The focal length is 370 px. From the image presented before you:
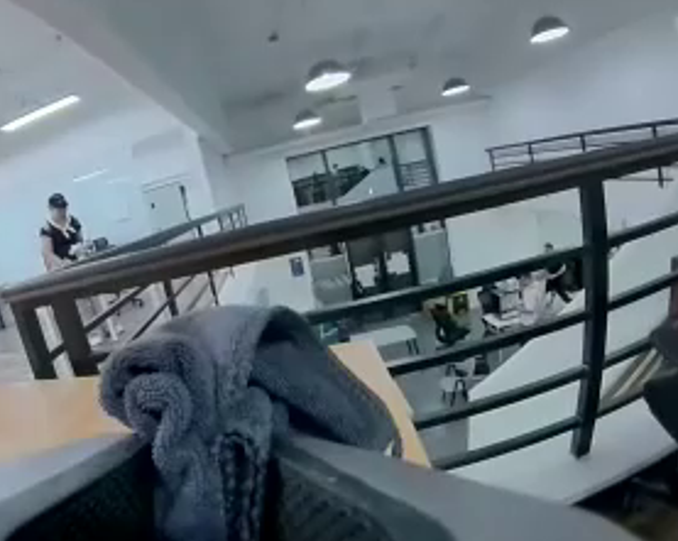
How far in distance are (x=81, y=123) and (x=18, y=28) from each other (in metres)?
1.88

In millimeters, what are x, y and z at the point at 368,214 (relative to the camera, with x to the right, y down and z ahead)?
(65, -120, 822)

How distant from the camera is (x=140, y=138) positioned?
4.47m

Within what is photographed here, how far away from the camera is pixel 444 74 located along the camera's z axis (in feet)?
21.78

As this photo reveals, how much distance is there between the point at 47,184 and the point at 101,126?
127.3 cm

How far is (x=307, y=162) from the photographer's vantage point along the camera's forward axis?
24.599ft

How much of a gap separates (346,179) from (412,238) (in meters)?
2.00

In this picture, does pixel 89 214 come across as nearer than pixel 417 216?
No

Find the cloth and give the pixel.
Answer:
(221, 410)

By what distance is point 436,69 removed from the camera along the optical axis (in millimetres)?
6559

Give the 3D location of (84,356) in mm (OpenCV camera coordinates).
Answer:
(-638, 236, 791)

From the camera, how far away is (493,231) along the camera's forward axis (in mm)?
8166

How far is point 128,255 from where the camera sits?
0.75m

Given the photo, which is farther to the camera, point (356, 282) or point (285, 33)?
point (356, 282)

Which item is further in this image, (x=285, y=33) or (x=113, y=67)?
(x=285, y=33)

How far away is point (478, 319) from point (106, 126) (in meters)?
7.05

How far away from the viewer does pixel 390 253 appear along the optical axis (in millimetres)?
8469

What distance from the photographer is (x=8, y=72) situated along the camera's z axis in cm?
296.9
